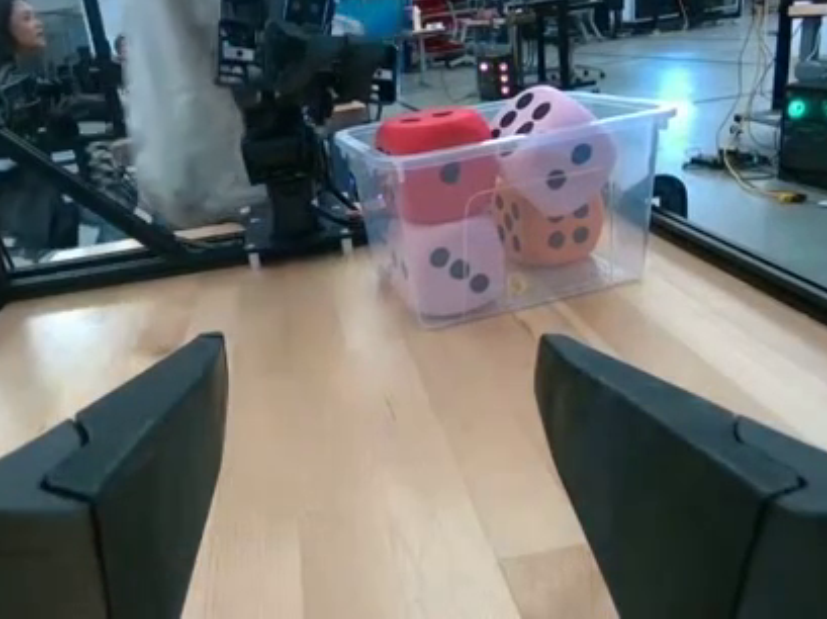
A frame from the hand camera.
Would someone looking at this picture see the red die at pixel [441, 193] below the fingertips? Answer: no
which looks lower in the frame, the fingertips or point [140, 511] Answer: point [140, 511]
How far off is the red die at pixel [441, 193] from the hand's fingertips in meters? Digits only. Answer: 0.404
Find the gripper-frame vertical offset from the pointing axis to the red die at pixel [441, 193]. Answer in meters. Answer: 0.080 down
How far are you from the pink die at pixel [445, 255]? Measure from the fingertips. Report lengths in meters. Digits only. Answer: 0.430
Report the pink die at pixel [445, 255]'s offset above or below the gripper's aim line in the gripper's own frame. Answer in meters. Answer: 0.135 down
